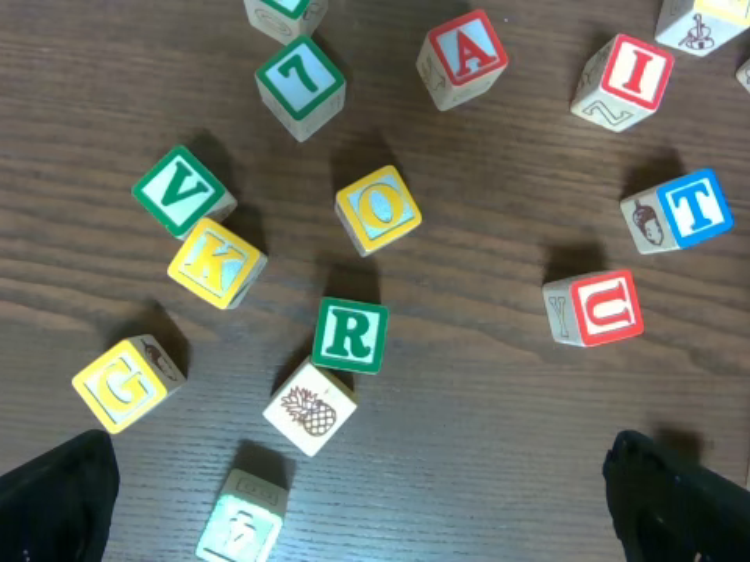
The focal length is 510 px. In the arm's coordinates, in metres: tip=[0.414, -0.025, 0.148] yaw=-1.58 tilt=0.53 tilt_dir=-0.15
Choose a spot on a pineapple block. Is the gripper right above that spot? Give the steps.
Pineapple block: pixel (313, 403)
Going straight down, the gripper lands at: (331, 379)
Error right in the picture ≈ -0.008 m
Error up in the picture ≈ -0.011 m
Picture right, in the arm's axes = (cos(yaw), sin(yaw)) = (cos(-1.58), sin(-1.58)) = (-0.009, -1.000)
Picture up, in the arm's axes = (-sin(yaw), cos(yaw)) = (1.000, -0.009)
Move = error right * picture right + error up * picture up = -0.008 * (-0.009, -1.000) + (-0.011) * (1.000, -0.009) = (-0.011, 0.008) m
New position = tip + move = (0.414, -0.025) + (-0.011, 0.008) = (0.403, -0.017) m
Distance to move = sqrt((-0.011)^2 + 0.008^2) = 0.014 m
Lined up (within 0.02 m)? 0.014 < 0.02, so yes
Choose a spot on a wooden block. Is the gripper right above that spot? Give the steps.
Wooden block: pixel (132, 377)
Going straight down, the gripper lands at: (331, 379)
Error right in the picture ≈ -0.085 m
Error up in the picture ≈ 0.000 m
Picture right, in the arm's axes = (cos(yaw), sin(yaw)) = (cos(-1.58), sin(-1.58)) = (-0.009, -1.000)
Picture up, in the arm's axes = (-sin(yaw), cos(yaw)) = (1.000, -0.009)
Move = error right * picture right + error up * picture up = -0.085 * (-0.009, -1.000) + 0.000 * (1.000, -0.009) = (0.001, 0.085) m
New position = tip + move = (0.414, -0.025) + (0.001, 0.085) = (0.415, 0.060) m
Distance to move = sqrt(0.001^2 + 0.085^2) = 0.085 m
Lined up (within 0.02 m)? 0.085 >= 0.02, so no
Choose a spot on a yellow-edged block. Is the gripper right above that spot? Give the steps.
Yellow-edged block: pixel (378, 213)
Going straight down, the gripper lands at: (331, 379)
Error right in the picture ≈ 0.020 m
Error up in the picture ≈ 0.072 m
Picture right, in the arm's axes = (cos(yaw), sin(yaw)) = (cos(-1.58), sin(-1.58)) = (-0.009, -1.000)
Picture up, in the arm's axes = (-sin(yaw), cos(yaw)) = (1.000, -0.009)
Move = error right * picture right + error up * picture up = 0.020 * (-0.009, -1.000) + 0.072 * (1.000, -0.009) = (0.072, -0.021) m
New position = tip + move = (0.414, -0.025) + (0.072, -0.021) = (0.486, -0.046) m
Distance to move = sqrt(0.072^2 + (-0.021)^2) = 0.075 m
Lined up (within 0.02 m)? 0.075 >= 0.02, so no
